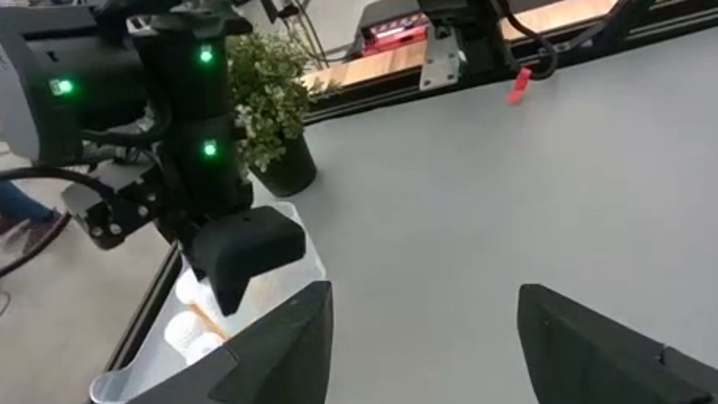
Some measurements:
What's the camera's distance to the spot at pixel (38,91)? around 24.4 cm
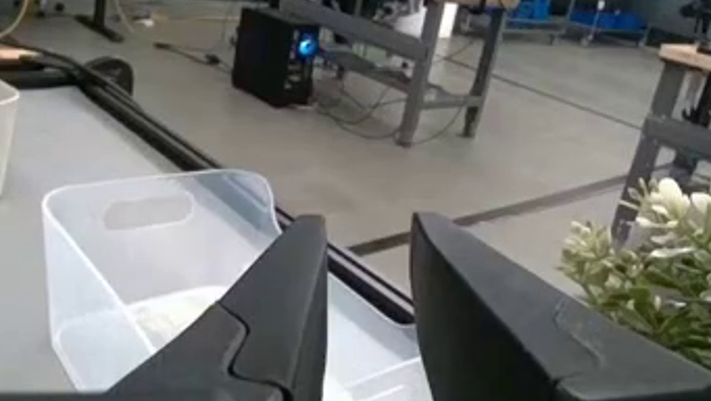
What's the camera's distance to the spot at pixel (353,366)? around 38.5 cm
